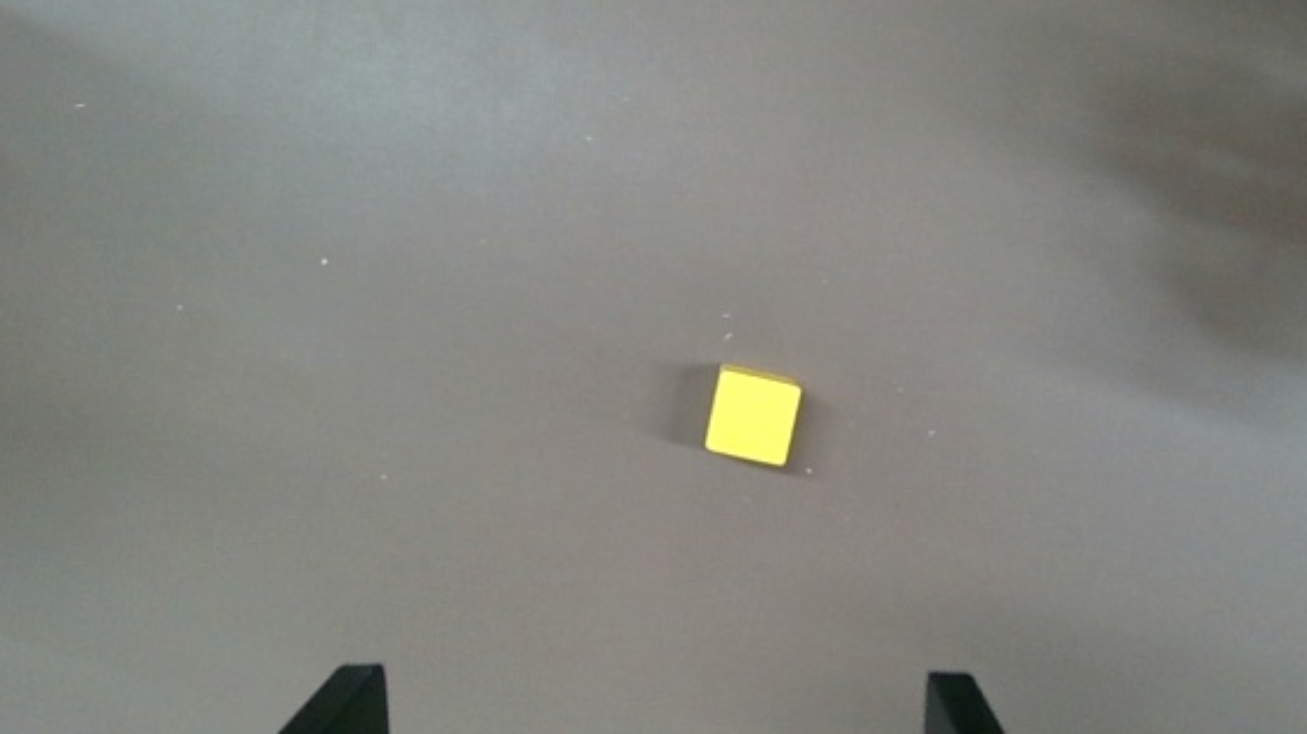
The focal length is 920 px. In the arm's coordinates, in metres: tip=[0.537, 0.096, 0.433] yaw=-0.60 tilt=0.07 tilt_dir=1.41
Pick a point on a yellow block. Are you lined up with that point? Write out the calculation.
Yellow block: at (754, 415)
Spot straight below the gripper: (723, 426)
Offset right in the image ≈ 0.019 m
Offset up in the image ≈ 0.007 m
Image right, in the arm's axes = (cos(yaw), sin(yaw)) = (cos(-0.60), sin(-0.60)) = (0.825, -0.565)
Image up, in the arm's axes = (-sin(yaw), cos(yaw)) = (0.565, 0.825)
Move = offset right × image right + offset up × image up = 0.019 × (0.825, -0.565) + 0.007 × (0.565, 0.825) = (0.020, -0.005) m
New position = tip + move = (0.537, 0.096) + (0.020, -0.005) = (0.557, 0.091) m
Distance to move = √(0.020² + (-0.005)²) = 0.021 m
Lined up (within 0.02 m)? 0.021 ≥ 0.02, so no
